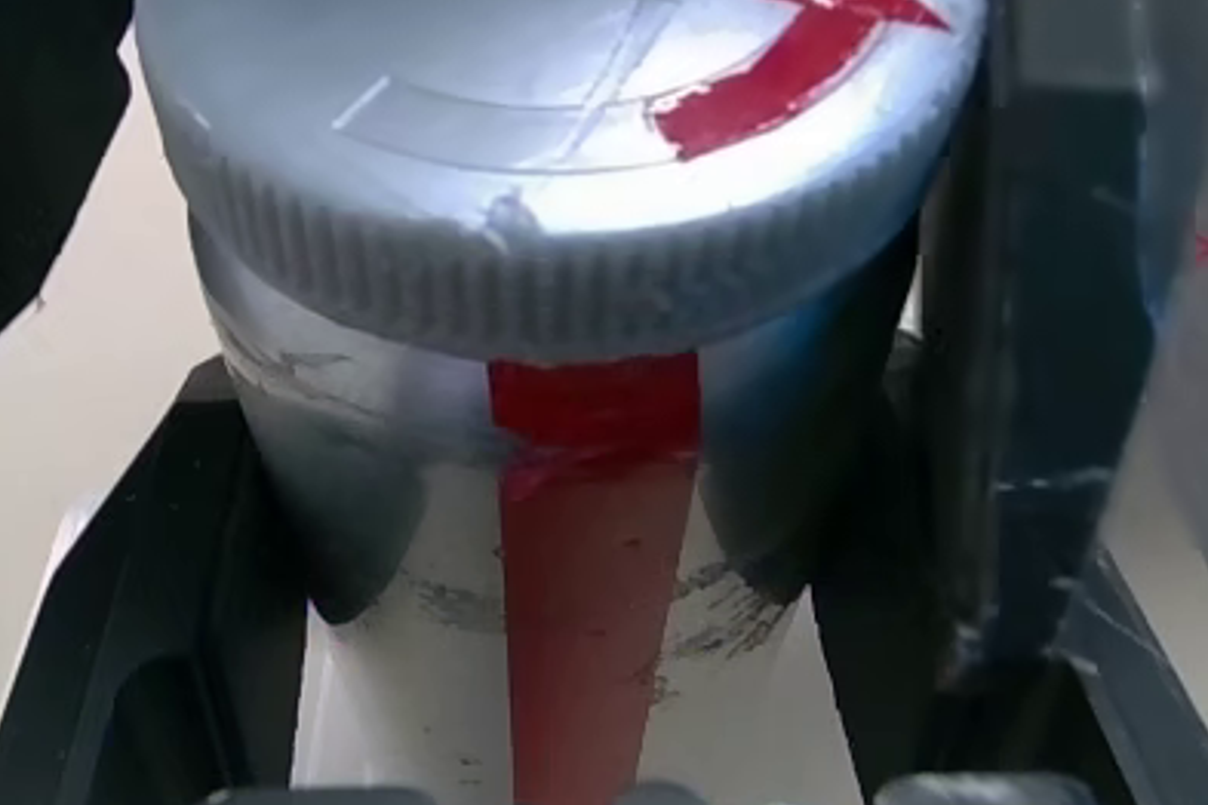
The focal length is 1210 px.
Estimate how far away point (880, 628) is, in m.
0.093
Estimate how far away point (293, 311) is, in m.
0.073
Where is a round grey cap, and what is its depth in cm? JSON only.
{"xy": [557, 50], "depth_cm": 6.8}
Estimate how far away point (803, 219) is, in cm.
6.3
